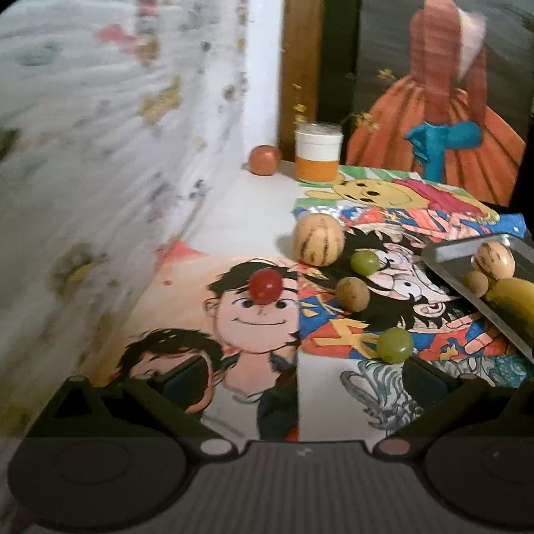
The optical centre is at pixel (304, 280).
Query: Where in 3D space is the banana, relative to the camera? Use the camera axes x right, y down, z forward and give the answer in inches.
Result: (8.0, 1.0, 8.8)
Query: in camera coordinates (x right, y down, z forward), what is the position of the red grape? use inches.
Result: (-1.3, 0.0, 9.5)
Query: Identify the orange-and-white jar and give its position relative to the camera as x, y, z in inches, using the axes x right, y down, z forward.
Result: (0.9, -9.3, 19.7)
